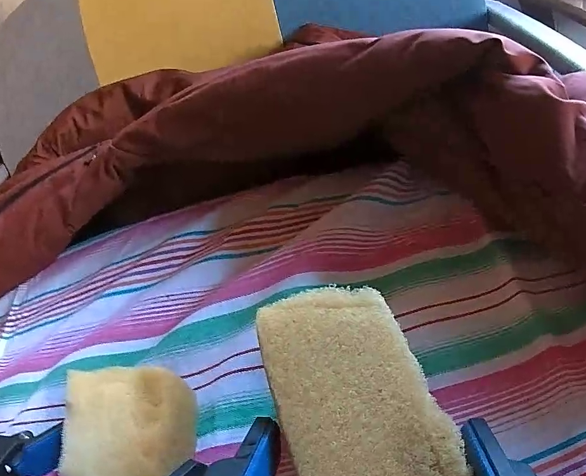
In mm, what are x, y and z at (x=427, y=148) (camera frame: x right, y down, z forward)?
(68, -49, 195)

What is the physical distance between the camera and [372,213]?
0.675 ft

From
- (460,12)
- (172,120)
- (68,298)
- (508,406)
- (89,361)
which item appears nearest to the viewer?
(508,406)

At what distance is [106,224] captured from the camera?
282mm

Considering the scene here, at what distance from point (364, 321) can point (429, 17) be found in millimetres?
687

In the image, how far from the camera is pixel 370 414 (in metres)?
0.096

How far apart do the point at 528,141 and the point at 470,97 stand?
1.41 inches

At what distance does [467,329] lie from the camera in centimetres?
15.2

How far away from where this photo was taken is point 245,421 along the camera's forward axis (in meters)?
0.149

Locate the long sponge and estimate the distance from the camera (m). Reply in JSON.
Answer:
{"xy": [357, 424], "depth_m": 0.095}

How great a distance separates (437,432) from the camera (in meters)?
0.090

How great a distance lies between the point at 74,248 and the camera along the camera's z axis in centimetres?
28.8

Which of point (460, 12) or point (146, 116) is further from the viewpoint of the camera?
point (460, 12)

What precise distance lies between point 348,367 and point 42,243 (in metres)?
0.272

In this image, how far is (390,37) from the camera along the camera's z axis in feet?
0.530

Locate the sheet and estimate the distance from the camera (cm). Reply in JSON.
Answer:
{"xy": [560, 361], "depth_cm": 12.7}

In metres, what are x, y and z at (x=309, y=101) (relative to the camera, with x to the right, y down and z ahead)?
(0.006, -0.070, 0.190)

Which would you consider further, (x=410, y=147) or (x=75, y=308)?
(x=75, y=308)

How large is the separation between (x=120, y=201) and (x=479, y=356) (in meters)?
0.254
